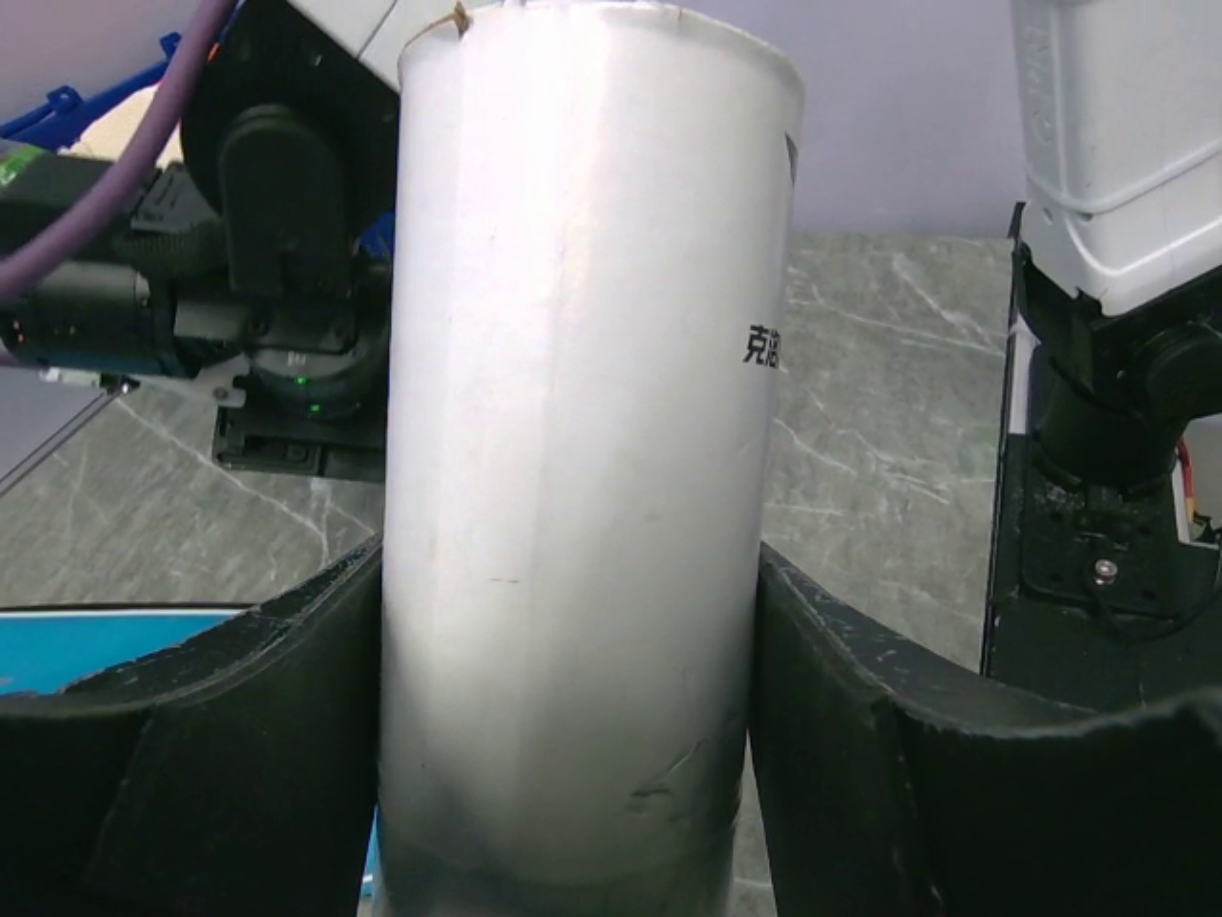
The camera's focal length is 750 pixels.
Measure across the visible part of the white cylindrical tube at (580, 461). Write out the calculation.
Physical size ~ 5.5 cm
Opposite edges: (387, 454), (765, 468)
Size in the image = sqrt((765 - 387)**2 + (468 - 454)**2) = 378 px
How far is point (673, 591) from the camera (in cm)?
9.9
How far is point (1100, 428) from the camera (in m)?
0.370
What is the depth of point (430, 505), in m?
0.100
